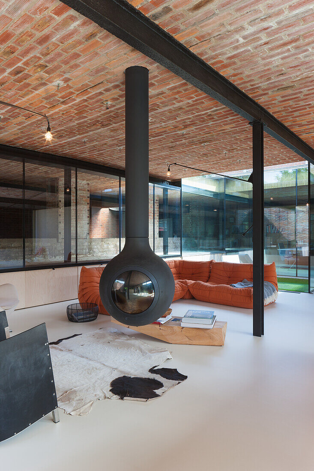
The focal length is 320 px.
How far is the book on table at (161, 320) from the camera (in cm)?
415.4
